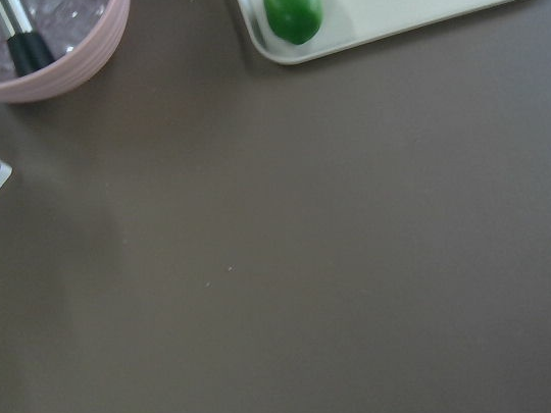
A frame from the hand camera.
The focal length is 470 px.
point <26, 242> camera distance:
39.9 centimetres
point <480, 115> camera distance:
41.3 centimetres
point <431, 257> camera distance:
39.3 centimetres
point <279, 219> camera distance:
39.9 centimetres
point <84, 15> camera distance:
36.5 centimetres
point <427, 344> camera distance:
38.1 centimetres
